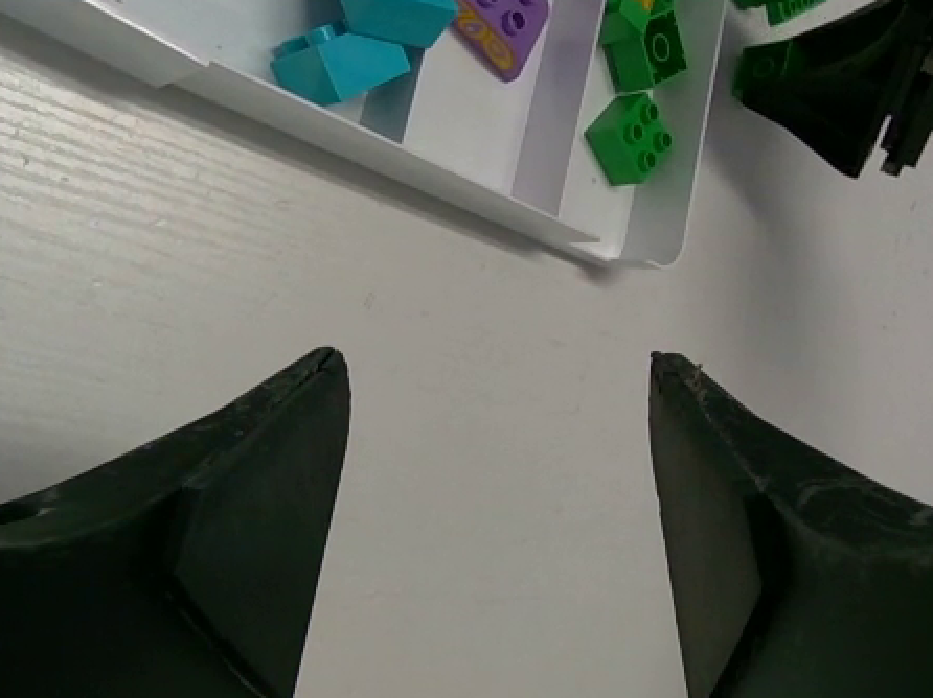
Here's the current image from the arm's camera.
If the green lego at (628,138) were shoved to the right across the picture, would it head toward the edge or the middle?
the edge
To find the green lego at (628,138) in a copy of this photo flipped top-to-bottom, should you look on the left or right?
right
